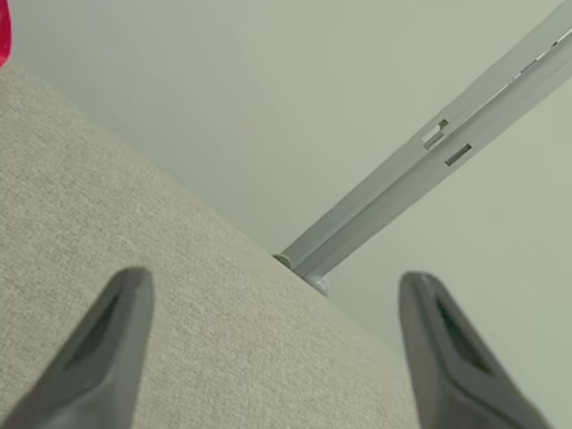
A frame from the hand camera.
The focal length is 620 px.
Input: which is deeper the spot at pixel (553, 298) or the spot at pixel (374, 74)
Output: The spot at pixel (553, 298).
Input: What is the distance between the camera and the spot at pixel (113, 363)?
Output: 3.2 in.
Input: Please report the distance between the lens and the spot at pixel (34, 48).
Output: 26.4 in.
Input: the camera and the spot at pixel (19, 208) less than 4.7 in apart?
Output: No.
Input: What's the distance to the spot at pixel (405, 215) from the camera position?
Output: 31.3 in.
